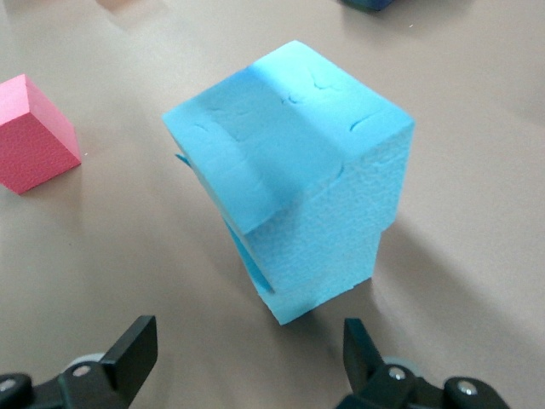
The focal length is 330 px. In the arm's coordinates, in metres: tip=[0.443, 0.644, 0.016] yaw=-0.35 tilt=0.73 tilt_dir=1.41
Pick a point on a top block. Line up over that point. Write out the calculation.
Top block: at (289, 153)
Going straight down, the gripper lands at: (262, 336)
Gap right in the image ~ 0.032 m
Gap up in the image ~ 0.027 m
Image right, in the arm's axes = (cos(yaw), sin(yaw)) = (cos(-0.35), sin(-0.35)) = (0.939, -0.343)
Image up, in the arm's axes = (-sin(yaw), cos(yaw)) = (0.343, 0.939)
Move = gap right * image right + gap up * image up = 0.032 * (0.939, -0.343) + 0.027 * (0.343, 0.939) = (0.039, 0.014) m
Target = tip + move = (0.443, 0.644) + (0.039, 0.014) = (0.482, 0.658) m
Distance to move = sqrt(0.039**2 + 0.014**2) = 0.041 m
Lined up before the move (within 0.02 m)? 0.041 >= 0.02, so no
